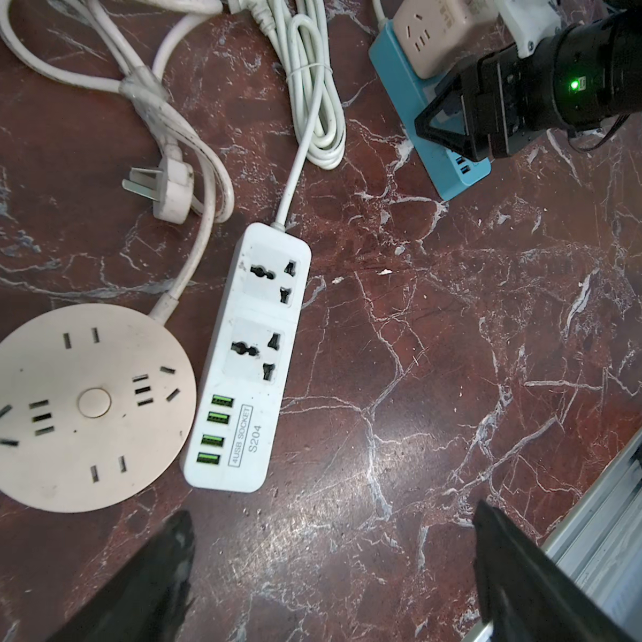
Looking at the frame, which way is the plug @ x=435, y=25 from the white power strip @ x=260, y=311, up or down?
up
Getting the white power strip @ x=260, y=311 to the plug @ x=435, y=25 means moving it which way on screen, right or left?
right
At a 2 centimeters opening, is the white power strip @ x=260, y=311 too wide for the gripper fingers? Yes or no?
yes
